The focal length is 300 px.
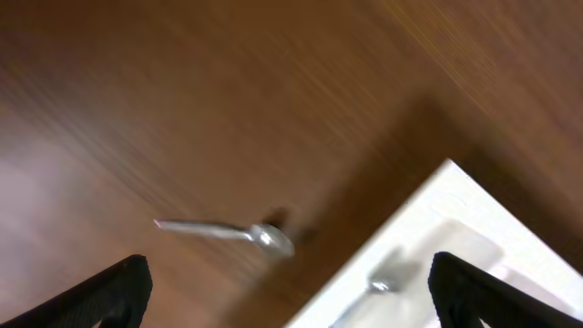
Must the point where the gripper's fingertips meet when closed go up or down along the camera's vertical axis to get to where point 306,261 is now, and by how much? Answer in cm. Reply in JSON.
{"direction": "down", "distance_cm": 6.2}

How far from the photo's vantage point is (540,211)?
10.98 inches

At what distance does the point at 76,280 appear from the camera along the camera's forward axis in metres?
0.30

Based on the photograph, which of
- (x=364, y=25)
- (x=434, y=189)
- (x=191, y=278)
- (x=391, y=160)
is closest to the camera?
(x=434, y=189)

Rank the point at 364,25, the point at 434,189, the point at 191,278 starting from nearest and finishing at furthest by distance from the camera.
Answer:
the point at 434,189, the point at 364,25, the point at 191,278

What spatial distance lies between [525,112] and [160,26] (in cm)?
32.6

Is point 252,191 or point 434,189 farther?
point 252,191

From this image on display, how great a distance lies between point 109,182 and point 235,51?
6.70 inches

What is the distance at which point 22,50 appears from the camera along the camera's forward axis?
0.25m

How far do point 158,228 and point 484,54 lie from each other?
1.098 feet

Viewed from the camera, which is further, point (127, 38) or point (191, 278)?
point (191, 278)

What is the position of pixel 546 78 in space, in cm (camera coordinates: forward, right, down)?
(25.4, 22.0, -7.5)

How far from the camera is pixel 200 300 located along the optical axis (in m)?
0.30

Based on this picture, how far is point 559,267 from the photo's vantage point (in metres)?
0.24

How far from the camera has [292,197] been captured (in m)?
0.28

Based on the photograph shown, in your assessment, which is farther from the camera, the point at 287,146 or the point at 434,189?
the point at 287,146

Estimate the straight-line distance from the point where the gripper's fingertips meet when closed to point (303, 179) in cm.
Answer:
18.1

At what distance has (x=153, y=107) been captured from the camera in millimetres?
263

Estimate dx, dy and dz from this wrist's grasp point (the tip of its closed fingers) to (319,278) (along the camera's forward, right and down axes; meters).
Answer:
(0.201, 0.028, 0.080)

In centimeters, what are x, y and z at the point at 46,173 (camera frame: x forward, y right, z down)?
(27.6, -23.3, 0.8)

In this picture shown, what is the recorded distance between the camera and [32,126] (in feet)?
0.88

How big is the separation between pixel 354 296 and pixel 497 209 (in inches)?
6.10

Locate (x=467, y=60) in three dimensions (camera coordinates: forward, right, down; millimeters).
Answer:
(252, 150, -89)

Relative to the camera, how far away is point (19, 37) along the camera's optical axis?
0.25m

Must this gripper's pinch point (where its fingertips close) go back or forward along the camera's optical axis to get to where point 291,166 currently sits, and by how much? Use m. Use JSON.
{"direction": "forward", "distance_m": 0.177}

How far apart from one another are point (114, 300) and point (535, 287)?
0.34 m

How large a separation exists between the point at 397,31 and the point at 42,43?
0.30 meters
